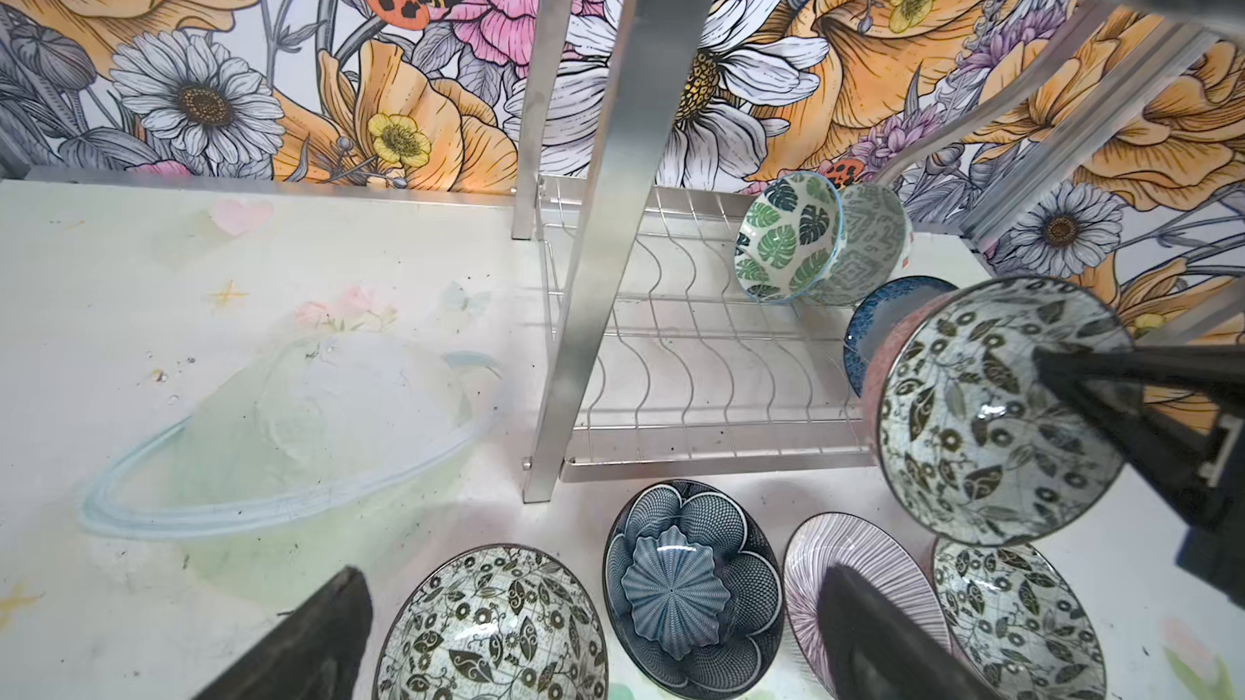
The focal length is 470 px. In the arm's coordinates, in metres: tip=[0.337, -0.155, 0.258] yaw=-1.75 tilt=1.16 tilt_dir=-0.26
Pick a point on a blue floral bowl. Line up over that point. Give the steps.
Blue floral bowl: at (694, 598)
Spot straight below the gripper: (512, 695)
Error right in the image ≈ 0.118 m
Error up in the image ≈ 0.051 m
Image right, in the arm's axes = (cos(yaw), sin(yaw)) = (cos(-1.75), sin(-1.75)) = (-0.178, -0.984)
Image up, in the arm's axes = (-sin(yaw), cos(yaw)) = (0.984, -0.178)
Move = error right * image right + error up * image up = 0.118 * (-0.178, -0.984) + 0.051 * (0.984, -0.178) = (0.029, -0.125) m
New position = tip + move = (0.337, -0.155) + (0.029, -0.125) = (0.366, -0.280) m
Distance to move = sqrt(0.029^2 + (-0.125)^2) = 0.128 m
Lined up already (within 0.02 m)? 0.128 >= 0.02, so no
